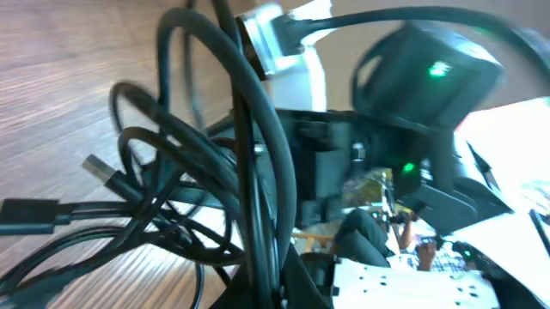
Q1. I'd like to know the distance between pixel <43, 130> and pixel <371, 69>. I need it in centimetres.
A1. 30.2 centimetres

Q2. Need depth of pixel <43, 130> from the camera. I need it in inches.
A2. 10.5 inches

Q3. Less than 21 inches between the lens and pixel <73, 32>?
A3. yes

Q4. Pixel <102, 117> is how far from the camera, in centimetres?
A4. 32.1 centimetres

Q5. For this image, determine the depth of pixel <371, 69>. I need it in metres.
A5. 0.195 metres

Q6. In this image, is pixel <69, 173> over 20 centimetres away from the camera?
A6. yes

